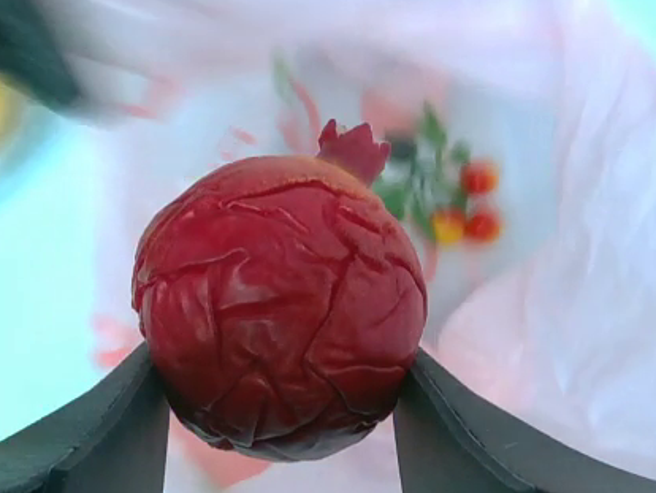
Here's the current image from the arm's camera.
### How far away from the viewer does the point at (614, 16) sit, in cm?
approximately 46.1 cm

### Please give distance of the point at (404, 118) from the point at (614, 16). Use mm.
approximately 173 mm

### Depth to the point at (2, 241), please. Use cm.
approximately 38.2 cm

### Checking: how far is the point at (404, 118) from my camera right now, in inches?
approximately 16.9 in

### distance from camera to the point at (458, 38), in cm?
approximately 44.3 cm

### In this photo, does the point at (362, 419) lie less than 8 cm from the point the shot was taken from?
no

